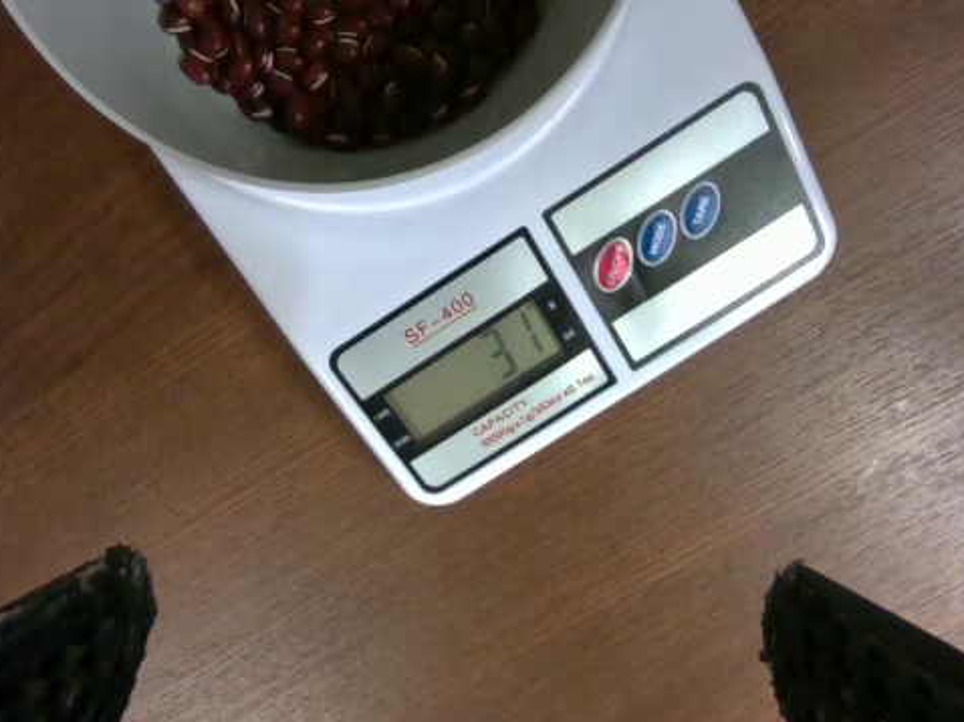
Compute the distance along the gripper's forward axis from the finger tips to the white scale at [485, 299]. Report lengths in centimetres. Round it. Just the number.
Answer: 11
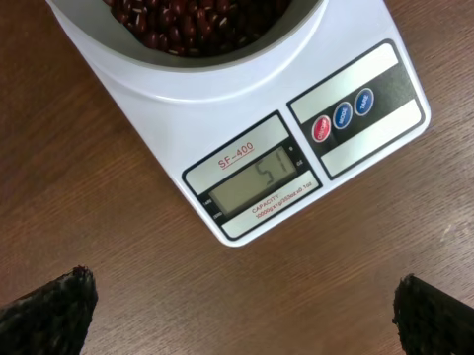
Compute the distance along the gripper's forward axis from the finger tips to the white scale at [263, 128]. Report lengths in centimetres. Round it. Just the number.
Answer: 11
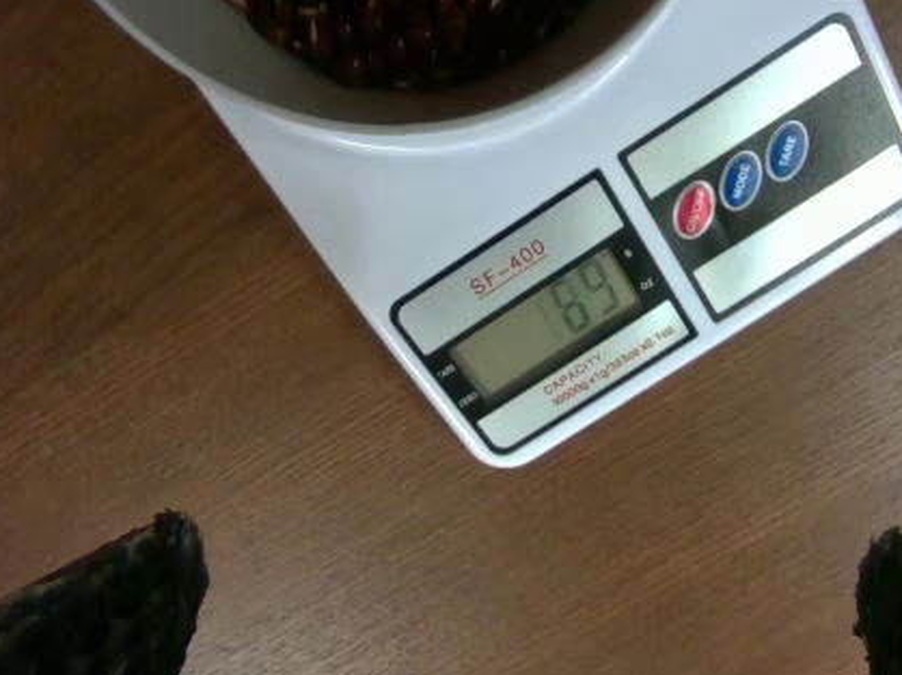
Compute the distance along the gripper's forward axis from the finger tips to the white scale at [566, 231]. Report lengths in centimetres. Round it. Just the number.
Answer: 11
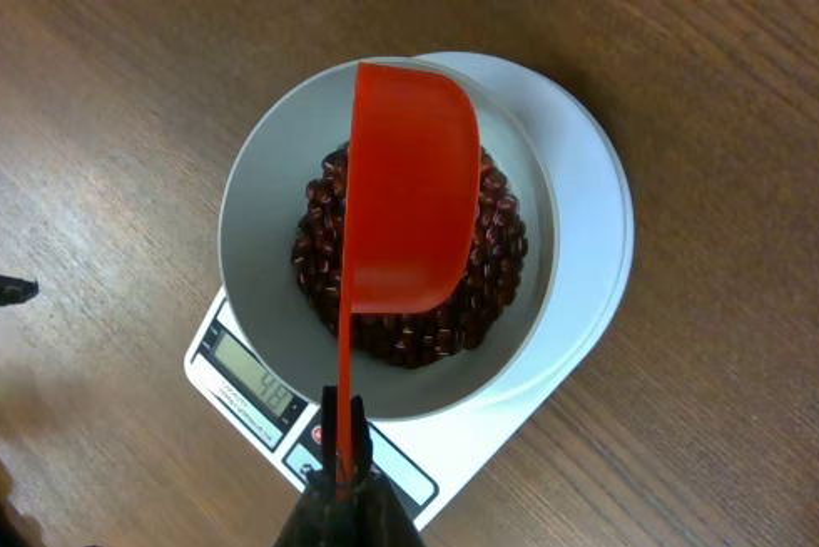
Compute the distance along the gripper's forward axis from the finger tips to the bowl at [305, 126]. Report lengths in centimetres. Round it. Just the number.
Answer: 14
